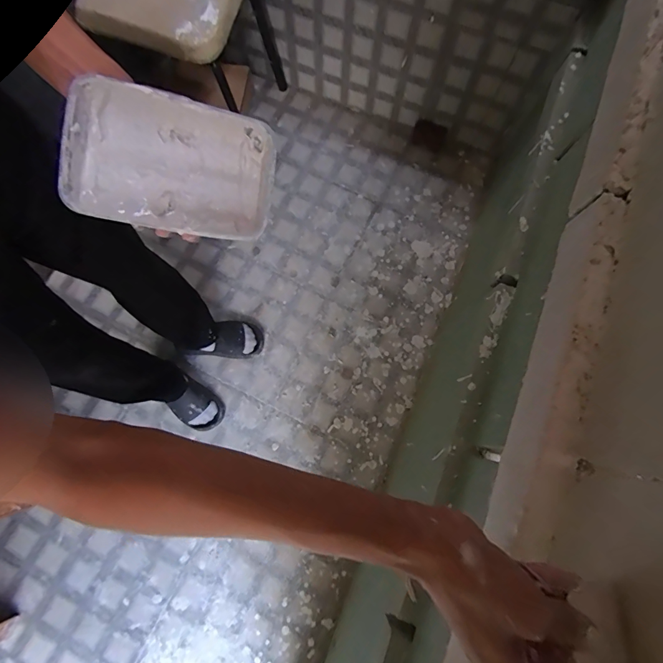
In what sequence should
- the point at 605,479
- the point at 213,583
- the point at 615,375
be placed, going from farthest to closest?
the point at 213,583
the point at 615,375
the point at 605,479

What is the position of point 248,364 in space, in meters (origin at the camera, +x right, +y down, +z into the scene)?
(-0.267, 0.106, 1.252)

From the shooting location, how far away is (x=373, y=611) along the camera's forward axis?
1.028 m

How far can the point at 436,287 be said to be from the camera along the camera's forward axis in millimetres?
1319

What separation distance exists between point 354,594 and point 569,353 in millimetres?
978

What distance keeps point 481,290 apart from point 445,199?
38.0 cm

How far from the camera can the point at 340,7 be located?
1119 mm

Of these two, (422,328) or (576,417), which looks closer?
(576,417)

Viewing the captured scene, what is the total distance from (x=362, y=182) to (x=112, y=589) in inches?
59.00

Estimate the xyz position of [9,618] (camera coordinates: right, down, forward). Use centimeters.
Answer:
(-86.2, 76.9, 103.9)

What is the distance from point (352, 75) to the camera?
4.310ft

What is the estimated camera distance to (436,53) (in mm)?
1158

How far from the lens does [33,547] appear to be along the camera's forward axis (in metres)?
1.123

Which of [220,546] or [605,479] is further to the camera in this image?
[220,546]

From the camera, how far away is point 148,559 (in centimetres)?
112.4

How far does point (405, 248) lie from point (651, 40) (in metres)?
0.846

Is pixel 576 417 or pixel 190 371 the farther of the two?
pixel 190 371

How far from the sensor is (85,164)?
337mm

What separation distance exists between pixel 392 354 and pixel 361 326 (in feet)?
0.453

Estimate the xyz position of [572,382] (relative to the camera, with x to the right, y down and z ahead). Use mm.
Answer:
(259, 55, 417)

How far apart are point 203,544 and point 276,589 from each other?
0.246 metres

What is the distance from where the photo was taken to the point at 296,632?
107.6 centimetres

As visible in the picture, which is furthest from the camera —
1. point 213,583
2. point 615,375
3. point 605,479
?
point 213,583
